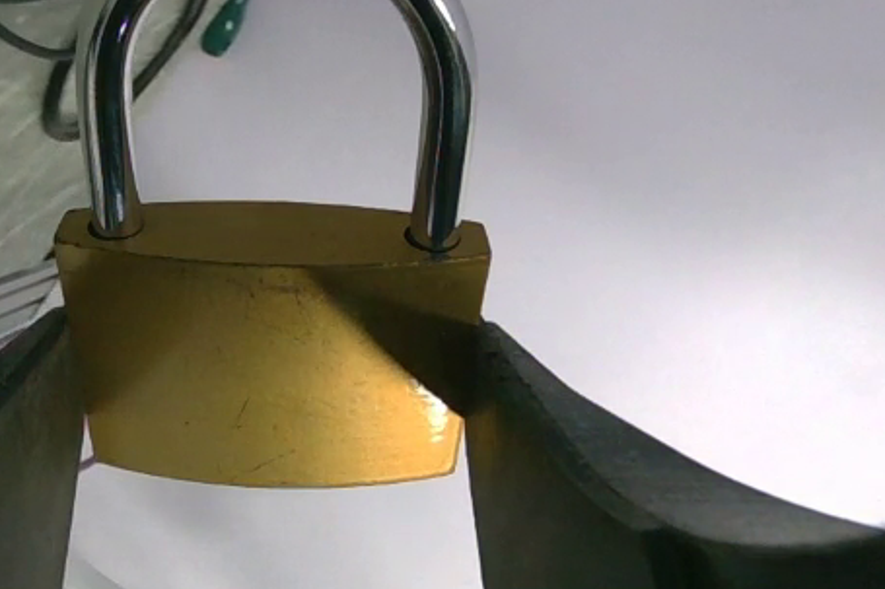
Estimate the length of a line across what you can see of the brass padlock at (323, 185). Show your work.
Real size ≈ 5.6 cm
Opposite edges: (90, 185), (460, 185)
Apparent size = 460 - 90 = 370 px
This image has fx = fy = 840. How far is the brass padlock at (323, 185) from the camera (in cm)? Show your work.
Distance from the camera = focal length * real size / apparent size = 840 * 5.6 / 370 = 12.7 cm
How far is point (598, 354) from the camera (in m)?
0.696
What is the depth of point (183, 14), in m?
0.587
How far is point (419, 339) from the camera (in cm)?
13.4
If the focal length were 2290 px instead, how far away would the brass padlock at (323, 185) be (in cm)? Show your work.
Distance from the camera = focal length * real size / apparent size = 2290 * 5.6 / 370 = 34.7 cm
